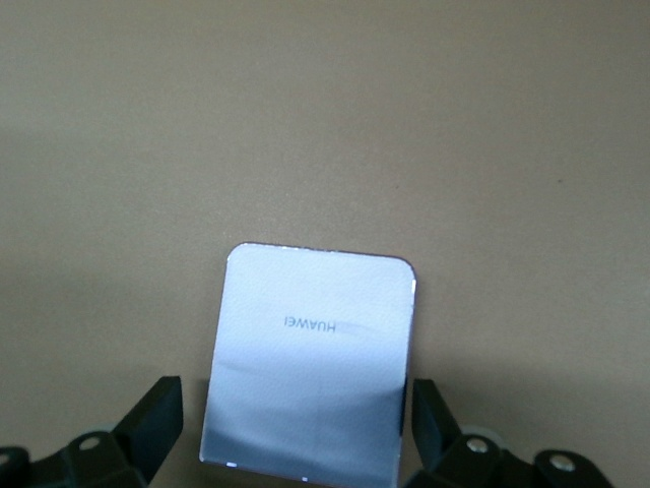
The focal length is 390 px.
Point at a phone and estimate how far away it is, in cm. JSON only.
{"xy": [310, 361], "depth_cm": 14.7}
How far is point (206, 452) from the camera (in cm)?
14.4
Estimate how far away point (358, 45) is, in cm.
18.5
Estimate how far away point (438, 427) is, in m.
0.115
